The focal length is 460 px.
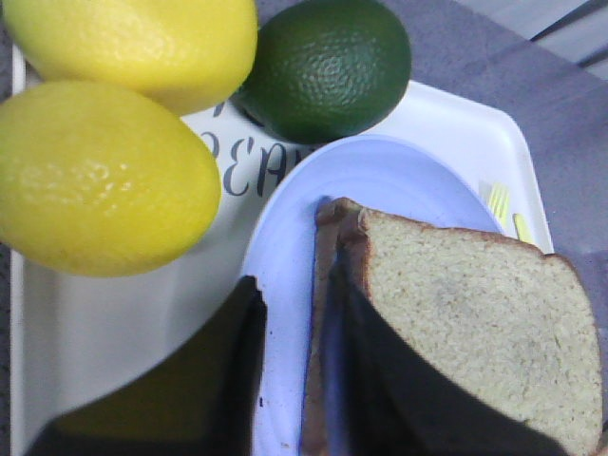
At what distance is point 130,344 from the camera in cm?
17.3

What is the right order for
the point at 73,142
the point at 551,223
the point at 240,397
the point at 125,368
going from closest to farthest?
the point at 240,397 < the point at 73,142 < the point at 125,368 < the point at 551,223

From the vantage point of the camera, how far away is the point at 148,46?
0.481ft

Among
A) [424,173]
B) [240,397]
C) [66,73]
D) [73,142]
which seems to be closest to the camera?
[240,397]

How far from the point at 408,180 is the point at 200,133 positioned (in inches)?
5.06

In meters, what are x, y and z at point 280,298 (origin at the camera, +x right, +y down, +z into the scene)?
(-0.011, 0.043, 0.217)

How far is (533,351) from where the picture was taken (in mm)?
222

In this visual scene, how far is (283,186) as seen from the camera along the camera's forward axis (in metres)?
0.20

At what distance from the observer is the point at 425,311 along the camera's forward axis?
19.8cm

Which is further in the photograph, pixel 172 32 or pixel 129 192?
pixel 172 32

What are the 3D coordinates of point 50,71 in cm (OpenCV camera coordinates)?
(-8.1, -4.3, 15.0)

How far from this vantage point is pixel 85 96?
5.02 inches

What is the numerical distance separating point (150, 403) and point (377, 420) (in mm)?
35

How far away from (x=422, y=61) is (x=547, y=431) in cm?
26.4

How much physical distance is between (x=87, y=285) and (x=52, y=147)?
2.59 inches

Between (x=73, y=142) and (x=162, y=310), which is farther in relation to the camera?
(x=162, y=310)

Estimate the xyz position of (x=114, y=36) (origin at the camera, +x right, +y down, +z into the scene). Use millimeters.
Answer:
(-57, -51, 141)

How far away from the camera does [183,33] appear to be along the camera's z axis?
15.4cm

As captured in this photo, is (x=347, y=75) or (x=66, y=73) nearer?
(x=66, y=73)

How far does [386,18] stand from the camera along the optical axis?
0.22 metres

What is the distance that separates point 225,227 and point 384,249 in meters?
0.07

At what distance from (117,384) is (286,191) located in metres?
0.10

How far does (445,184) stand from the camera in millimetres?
286
